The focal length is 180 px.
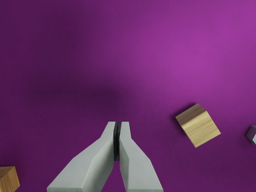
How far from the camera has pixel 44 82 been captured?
24.1 centimetres

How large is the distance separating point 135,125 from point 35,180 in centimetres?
17.8

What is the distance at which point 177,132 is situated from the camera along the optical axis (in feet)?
0.809

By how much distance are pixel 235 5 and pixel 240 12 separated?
11 millimetres

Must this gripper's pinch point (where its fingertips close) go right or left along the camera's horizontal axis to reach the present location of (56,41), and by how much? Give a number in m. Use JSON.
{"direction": "left", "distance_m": 0.084}

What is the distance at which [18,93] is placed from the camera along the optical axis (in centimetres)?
24.6

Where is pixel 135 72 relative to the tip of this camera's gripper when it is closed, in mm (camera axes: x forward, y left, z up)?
(96, -16, 60)

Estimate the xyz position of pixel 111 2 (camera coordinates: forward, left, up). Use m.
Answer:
(0.215, 0.019, 0.111)

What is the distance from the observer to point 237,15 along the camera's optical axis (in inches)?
8.28

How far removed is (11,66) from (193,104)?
245 millimetres

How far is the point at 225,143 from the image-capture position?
246mm

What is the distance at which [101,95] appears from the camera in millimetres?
241

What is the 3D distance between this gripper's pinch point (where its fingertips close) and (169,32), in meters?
0.146

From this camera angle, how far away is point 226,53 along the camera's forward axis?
0.220 m

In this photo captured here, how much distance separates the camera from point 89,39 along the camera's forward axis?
0.225 m

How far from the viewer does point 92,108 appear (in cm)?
24.5

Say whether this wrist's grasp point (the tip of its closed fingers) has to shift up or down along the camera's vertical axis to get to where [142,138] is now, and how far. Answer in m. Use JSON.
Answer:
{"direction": "down", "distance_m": 0.030}

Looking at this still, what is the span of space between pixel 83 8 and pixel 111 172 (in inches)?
8.87

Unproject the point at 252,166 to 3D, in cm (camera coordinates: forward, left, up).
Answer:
(25.2, -17.4, -9.9)

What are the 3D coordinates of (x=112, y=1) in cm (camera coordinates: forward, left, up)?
(21.4, 1.9, 11.2)

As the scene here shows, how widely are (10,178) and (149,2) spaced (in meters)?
0.305

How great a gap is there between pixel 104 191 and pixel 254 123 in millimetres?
232

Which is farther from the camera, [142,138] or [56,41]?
[142,138]

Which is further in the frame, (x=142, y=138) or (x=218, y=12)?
(x=142, y=138)
